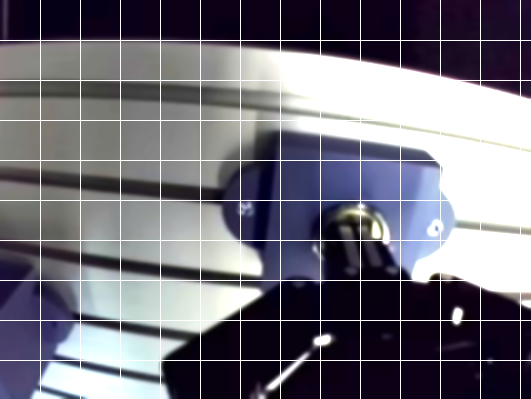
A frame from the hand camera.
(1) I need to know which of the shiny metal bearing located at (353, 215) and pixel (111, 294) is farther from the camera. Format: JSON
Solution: {"result": "pixel (111, 294)"}
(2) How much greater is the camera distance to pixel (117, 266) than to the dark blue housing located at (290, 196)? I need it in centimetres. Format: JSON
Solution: {"result_cm": 5.2}
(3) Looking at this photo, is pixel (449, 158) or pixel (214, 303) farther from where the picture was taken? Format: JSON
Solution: {"result": "pixel (214, 303)"}
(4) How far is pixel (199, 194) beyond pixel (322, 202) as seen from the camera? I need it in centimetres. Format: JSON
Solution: {"result_cm": 3.1}
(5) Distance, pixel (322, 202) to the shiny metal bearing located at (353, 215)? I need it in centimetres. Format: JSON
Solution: {"result_cm": 1.5}
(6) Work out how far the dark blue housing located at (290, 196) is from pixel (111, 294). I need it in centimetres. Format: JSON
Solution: {"result_cm": 13.4}
